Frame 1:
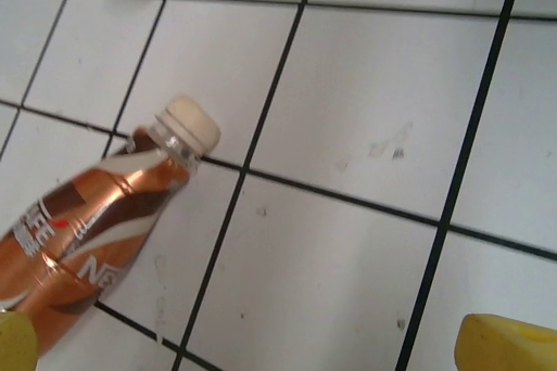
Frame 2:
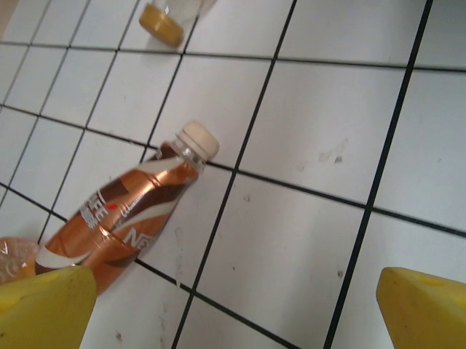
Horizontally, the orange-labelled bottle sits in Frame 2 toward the left.
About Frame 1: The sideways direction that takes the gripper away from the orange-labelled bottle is right.
